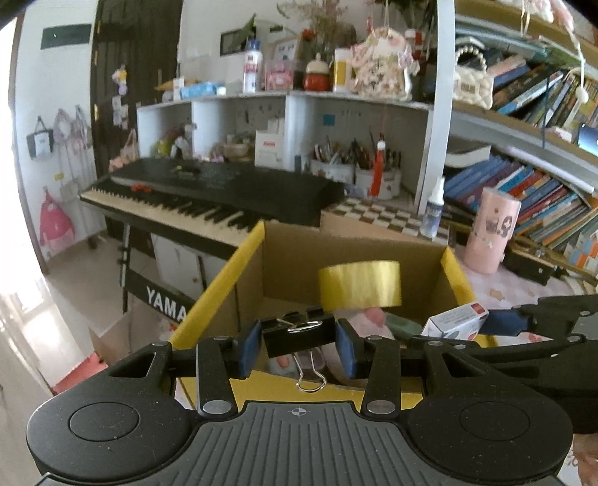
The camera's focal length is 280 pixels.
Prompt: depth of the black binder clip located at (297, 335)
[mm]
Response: It's 140mm away.

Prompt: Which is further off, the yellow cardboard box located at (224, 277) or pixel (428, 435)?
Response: It would be the yellow cardboard box located at (224, 277).

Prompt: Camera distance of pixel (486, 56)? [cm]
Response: I'd estimate 40.3cm.

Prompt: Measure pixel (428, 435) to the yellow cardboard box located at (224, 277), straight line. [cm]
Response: Close to 21.5cm.

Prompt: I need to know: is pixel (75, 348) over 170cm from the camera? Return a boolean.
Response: false

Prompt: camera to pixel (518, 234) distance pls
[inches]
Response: The camera is 22.7in from pixel (518, 234).

